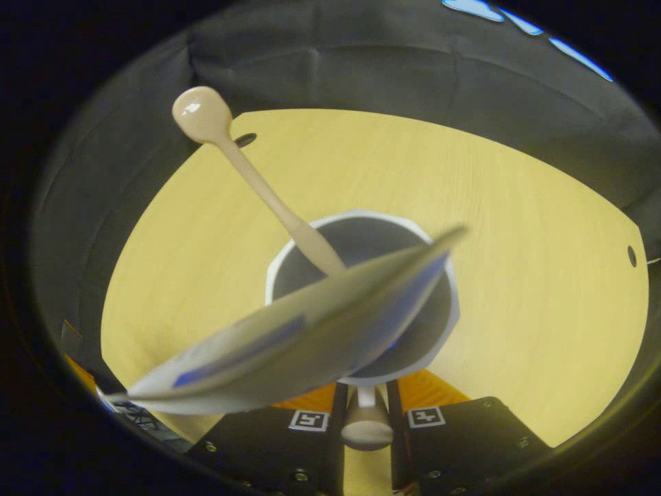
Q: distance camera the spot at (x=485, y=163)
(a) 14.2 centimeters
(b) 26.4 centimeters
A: (b) 26.4 centimeters
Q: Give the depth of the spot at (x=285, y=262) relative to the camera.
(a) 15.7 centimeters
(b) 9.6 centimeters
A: (b) 9.6 centimeters
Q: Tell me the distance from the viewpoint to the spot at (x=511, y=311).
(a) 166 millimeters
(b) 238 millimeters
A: (a) 166 millimeters
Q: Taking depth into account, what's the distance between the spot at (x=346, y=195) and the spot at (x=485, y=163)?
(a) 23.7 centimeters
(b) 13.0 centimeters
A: (a) 23.7 centimeters
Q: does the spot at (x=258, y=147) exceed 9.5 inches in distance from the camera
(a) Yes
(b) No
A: (a) Yes
